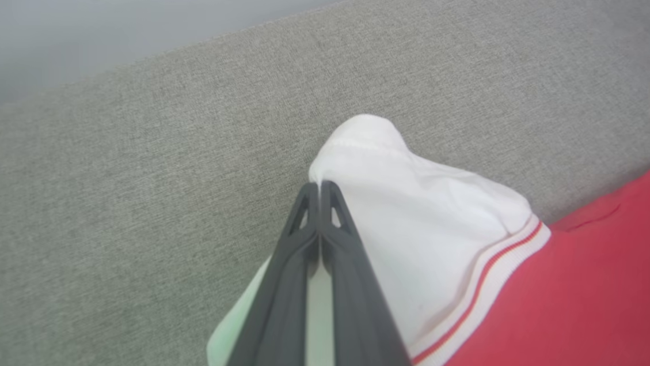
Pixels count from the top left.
What distance is the spot at pixel (228, 125) from the camera at? Use inches. Just the number.
Answer:
6.7
Tell me if the spot at pixel (548, 211) is beyond 4 inches from the camera. Reply YES or NO.
Answer:
YES
farther from camera: the spot at pixel (44, 214) or the spot at pixel (154, 26)?
Answer:
spot at pixel (154, 26)
Which is the more distant of the spot at pixel (525, 291) and the spot at pixel (373, 17)?
Answer:
spot at pixel (373, 17)
